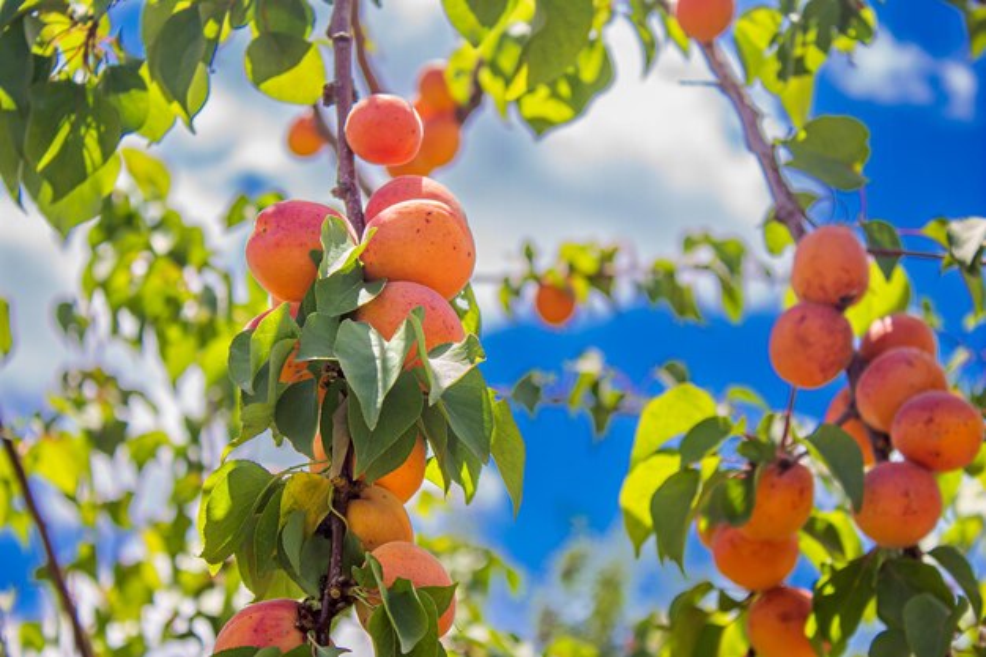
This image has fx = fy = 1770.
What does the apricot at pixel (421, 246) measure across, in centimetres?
4.6 cm
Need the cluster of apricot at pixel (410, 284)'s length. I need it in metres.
0.214 m
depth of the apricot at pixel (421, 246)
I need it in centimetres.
73.0 cm
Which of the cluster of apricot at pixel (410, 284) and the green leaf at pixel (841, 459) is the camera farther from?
the green leaf
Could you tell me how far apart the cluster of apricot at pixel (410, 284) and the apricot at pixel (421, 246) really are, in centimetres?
2.1 cm
